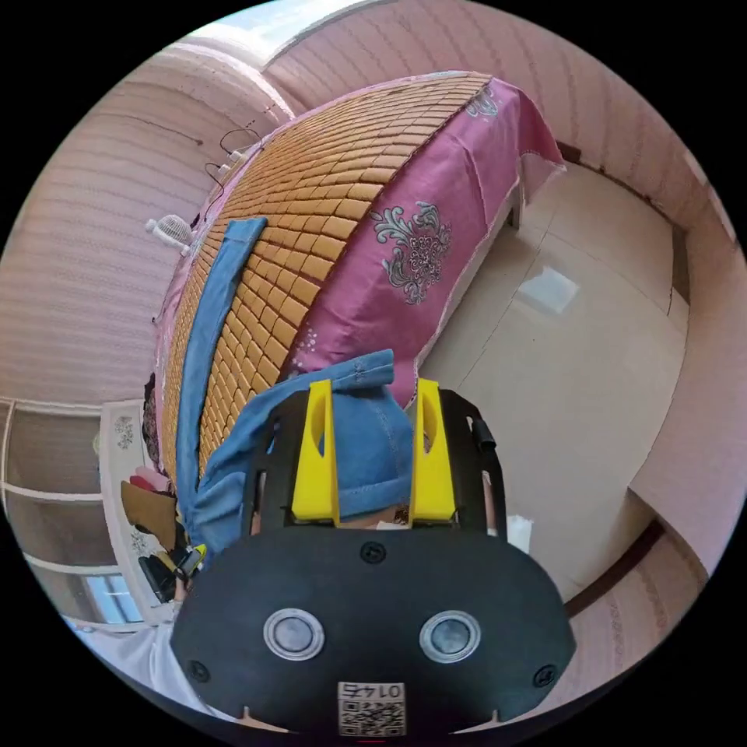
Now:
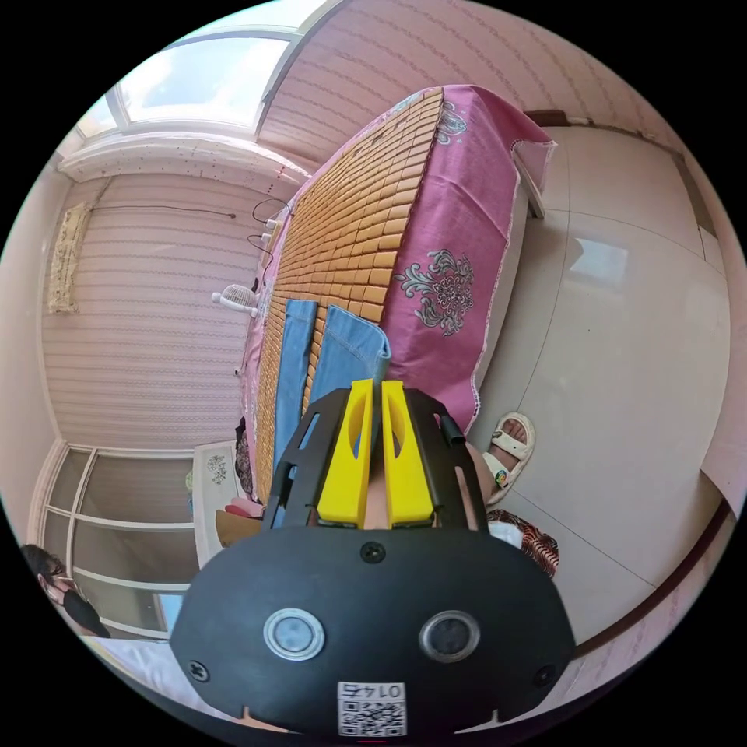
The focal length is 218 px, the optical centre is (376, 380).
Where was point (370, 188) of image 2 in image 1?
[369, 127]
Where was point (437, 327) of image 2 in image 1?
[401, 289]
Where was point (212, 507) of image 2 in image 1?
[118, 477]
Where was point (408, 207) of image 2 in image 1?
[411, 148]
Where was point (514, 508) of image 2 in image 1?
hidden
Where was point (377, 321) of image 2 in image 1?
[333, 260]
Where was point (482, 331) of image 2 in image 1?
[440, 312]
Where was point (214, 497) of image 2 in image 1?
[120, 465]
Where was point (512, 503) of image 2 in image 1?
hidden
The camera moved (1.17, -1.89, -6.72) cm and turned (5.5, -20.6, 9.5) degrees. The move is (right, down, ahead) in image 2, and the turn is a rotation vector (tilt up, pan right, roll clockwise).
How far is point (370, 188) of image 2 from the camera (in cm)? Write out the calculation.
Match in image 1: (369, 127)
Lens distortion: too large to triangulate
Depth by eye ≈ 28.8 cm
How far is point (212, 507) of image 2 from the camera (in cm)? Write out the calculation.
Match in image 1: (118, 477)
Lens distortion: too large to triangulate
Depth by eye ≈ 131.0 cm
